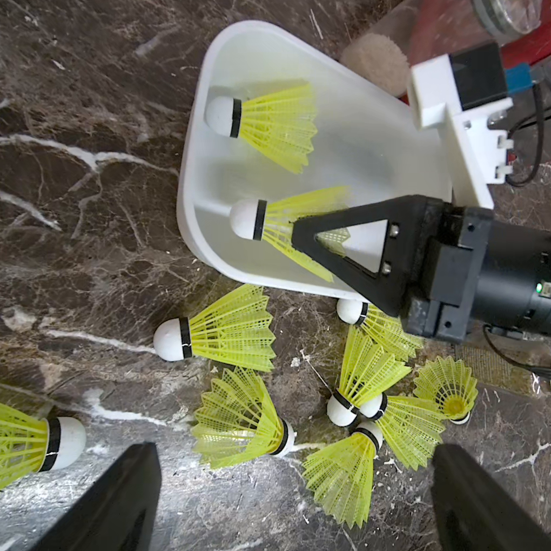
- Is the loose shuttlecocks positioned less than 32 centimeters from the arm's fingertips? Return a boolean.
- True
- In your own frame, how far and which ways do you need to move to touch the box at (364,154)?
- That's 7.3 centimeters to the right, 0.6 centimeters up and 31.0 centimeters forward.
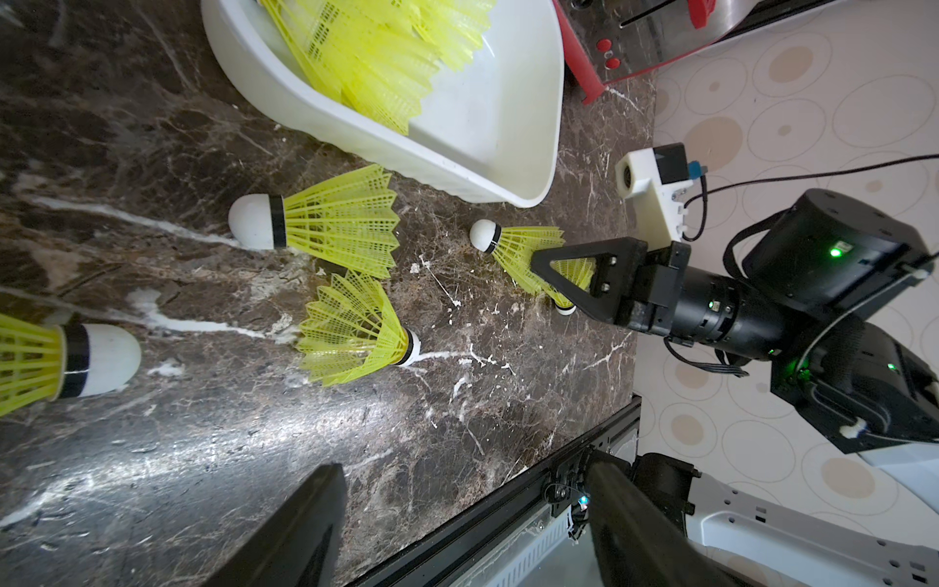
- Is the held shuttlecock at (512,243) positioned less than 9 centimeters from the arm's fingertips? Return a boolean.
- False
